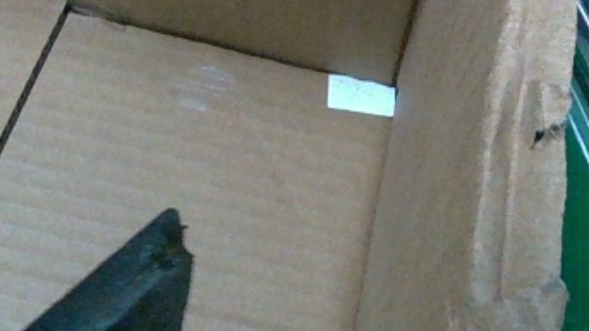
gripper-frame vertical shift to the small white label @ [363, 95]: Down: 8.6 cm
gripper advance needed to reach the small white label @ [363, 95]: 18.0 cm
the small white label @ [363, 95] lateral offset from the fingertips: Left: 0.9 cm
